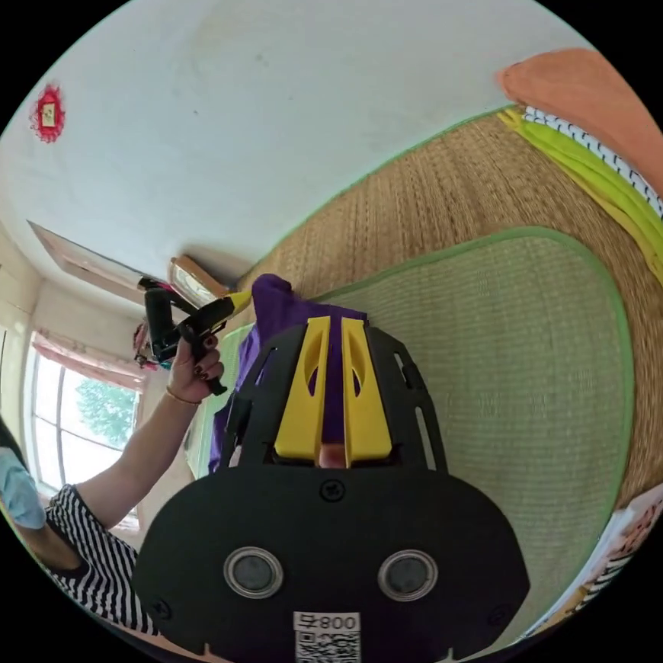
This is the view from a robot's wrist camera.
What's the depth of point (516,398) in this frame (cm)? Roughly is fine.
Approximately 12 cm.
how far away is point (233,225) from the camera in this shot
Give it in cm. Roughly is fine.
About 54 cm.
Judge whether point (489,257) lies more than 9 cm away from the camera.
Yes.
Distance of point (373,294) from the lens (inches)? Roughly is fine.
11 in or so.
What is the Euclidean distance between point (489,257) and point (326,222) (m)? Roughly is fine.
Looks like 0.34 m.
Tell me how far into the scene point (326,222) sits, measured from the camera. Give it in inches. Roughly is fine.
Somewhere near 16 in.
